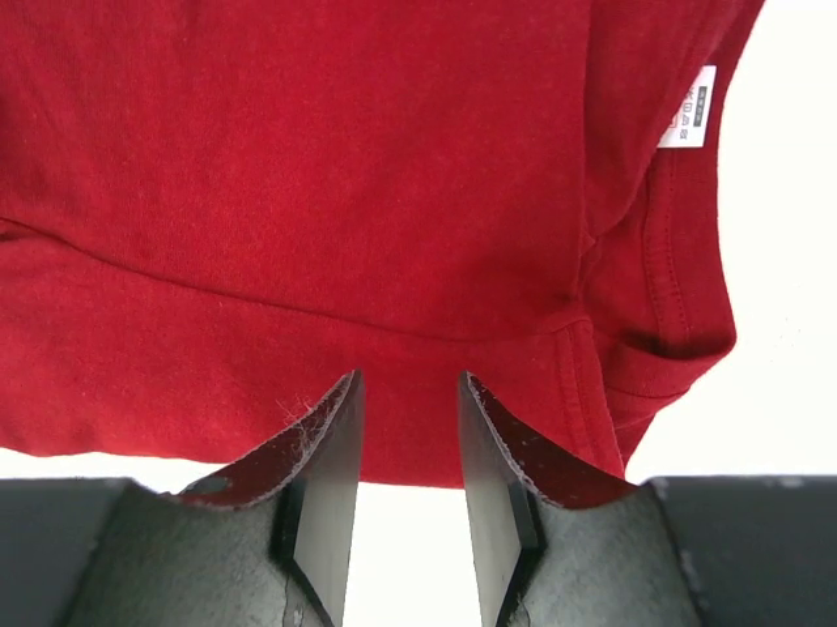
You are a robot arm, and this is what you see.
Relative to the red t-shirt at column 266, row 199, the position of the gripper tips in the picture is lower.
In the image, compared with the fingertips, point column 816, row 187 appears higher.
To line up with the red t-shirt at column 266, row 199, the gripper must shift left.
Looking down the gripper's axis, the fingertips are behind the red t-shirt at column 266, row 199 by 5.9 centimetres.
